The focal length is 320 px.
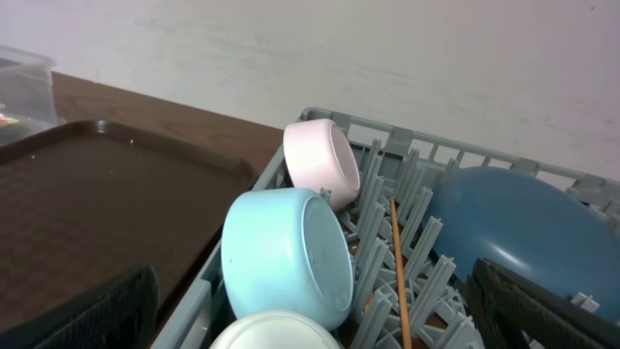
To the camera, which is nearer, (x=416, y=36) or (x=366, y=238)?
(x=366, y=238)

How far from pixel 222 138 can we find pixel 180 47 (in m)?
0.207

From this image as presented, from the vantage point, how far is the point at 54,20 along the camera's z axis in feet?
2.043

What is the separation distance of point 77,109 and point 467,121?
0.691 metres

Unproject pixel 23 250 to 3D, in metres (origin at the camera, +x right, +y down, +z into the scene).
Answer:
(-0.255, 0.070, 0.280)

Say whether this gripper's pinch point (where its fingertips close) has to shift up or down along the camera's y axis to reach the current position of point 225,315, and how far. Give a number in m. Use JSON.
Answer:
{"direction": "down", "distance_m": 0.054}

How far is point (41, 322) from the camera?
0.196 ft

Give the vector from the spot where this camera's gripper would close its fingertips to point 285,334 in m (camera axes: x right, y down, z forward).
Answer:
(-0.009, 0.035, 0.041)

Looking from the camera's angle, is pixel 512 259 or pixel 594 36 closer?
pixel 512 259

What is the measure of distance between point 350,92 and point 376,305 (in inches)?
17.59

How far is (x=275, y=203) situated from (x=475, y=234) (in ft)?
0.642

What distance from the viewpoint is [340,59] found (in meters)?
0.557

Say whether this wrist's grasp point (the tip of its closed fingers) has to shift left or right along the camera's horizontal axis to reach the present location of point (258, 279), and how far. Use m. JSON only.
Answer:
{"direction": "left", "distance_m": 0.028}

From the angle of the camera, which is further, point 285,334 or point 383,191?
point 383,191

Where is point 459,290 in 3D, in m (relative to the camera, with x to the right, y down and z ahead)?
(0.151, 0.116, 0.309)

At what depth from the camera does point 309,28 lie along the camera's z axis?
0.543 meters

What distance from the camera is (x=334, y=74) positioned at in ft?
1.869

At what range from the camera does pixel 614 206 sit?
452 millimetres

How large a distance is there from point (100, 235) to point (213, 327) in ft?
0.645

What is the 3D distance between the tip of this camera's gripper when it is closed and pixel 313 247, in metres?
0.104

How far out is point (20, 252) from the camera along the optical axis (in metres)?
0.278

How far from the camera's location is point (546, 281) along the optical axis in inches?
10.04

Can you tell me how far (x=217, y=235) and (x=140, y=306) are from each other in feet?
0.871

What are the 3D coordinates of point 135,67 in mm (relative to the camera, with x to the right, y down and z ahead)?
(-351, -216, 636)

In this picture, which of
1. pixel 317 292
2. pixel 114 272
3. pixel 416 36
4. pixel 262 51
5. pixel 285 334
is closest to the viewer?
pixel 285 334

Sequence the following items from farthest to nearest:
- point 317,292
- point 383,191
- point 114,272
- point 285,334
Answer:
point 383,191 > point 114,272 > point 317,292 > point 285,334

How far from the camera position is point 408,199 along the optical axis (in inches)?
17.36
